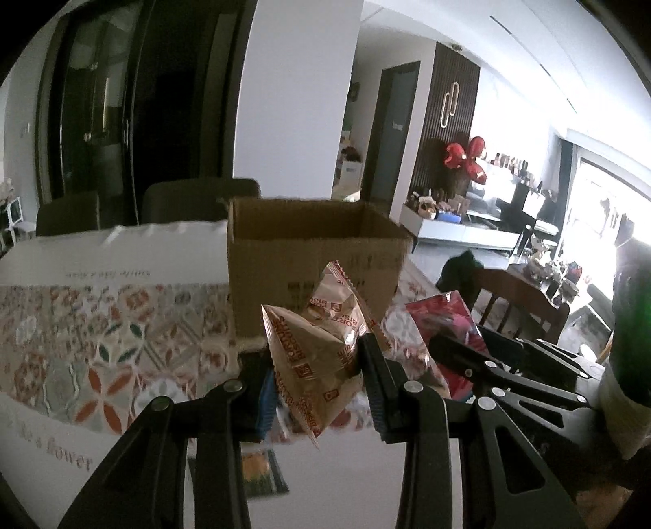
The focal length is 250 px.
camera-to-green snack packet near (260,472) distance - 178 mm.
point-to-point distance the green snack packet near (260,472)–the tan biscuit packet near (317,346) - 184 mm.
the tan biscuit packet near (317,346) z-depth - 99 mm.
